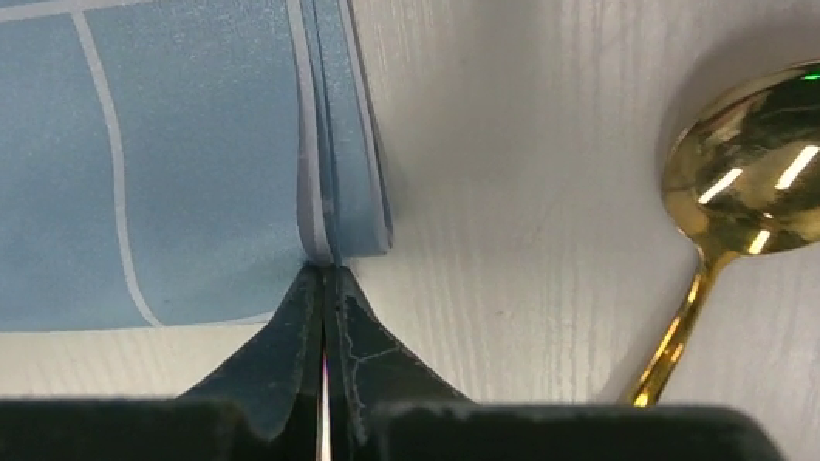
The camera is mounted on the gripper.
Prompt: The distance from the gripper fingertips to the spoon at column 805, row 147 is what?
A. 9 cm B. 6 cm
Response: A.

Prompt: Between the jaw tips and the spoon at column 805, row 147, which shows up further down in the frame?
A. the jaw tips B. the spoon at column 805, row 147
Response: A.

